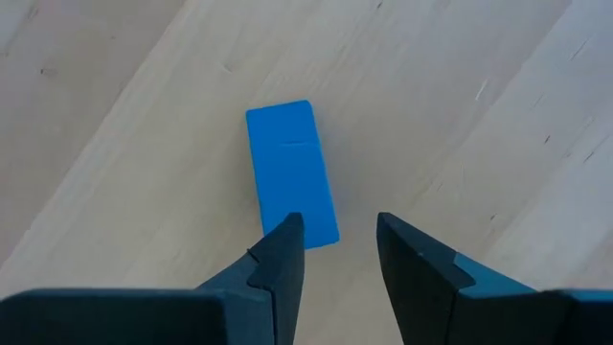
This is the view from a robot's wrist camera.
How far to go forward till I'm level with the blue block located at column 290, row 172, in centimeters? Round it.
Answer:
3 cm along the approach axis.
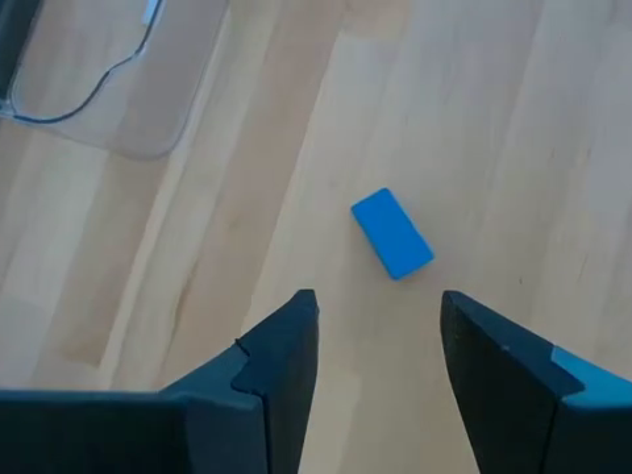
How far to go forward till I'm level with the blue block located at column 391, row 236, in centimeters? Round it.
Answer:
18 cm along the approach axis.
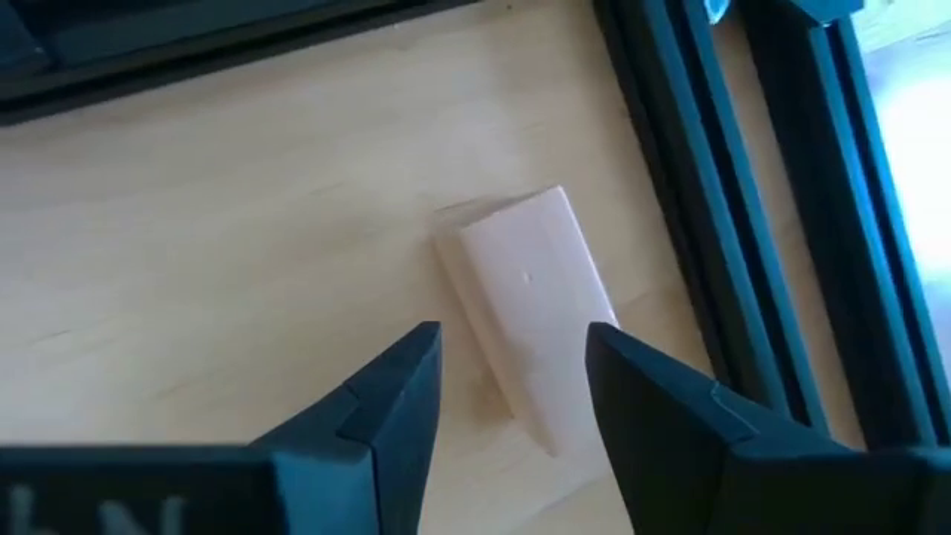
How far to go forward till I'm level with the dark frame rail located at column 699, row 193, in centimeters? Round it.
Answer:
6 cm along the approach axis.
